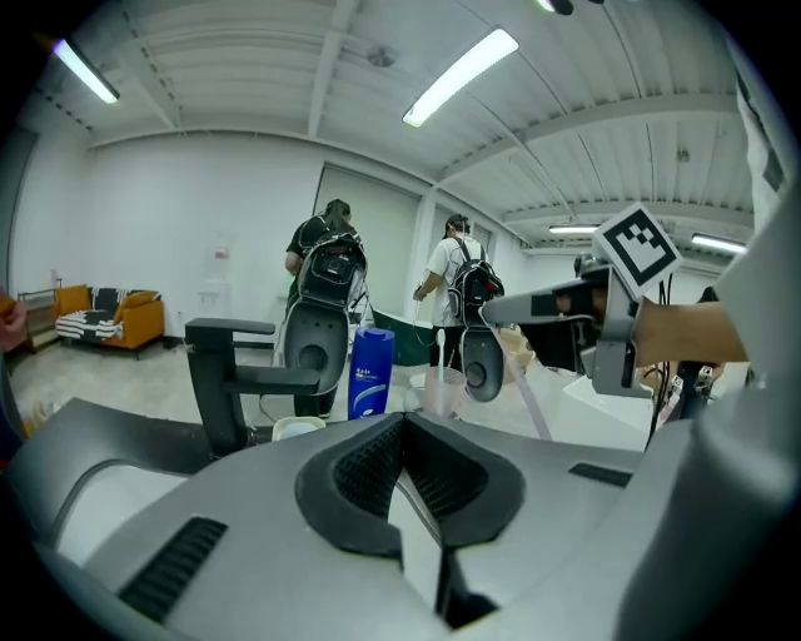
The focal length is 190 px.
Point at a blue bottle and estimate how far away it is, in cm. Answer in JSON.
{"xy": [369, 372], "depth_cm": 23.5}
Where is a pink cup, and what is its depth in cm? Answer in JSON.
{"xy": [442, 391], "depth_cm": 31.7}
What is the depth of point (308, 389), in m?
0.200
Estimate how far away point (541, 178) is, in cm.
193.2
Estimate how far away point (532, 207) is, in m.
2.725
